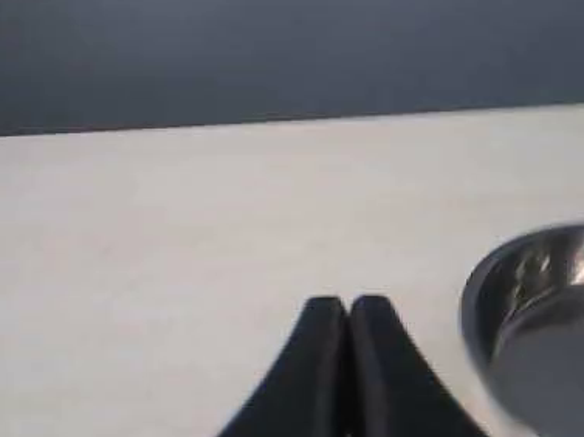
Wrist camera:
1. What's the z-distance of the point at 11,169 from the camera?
Around 64.8 centimeters
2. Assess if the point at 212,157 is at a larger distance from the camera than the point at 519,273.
Yes
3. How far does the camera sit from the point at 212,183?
Around 62.6 centimeters
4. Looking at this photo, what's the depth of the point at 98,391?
Around 42.2 centimeters
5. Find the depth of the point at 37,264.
Around 52.7 centimeters
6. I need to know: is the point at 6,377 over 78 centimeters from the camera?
No
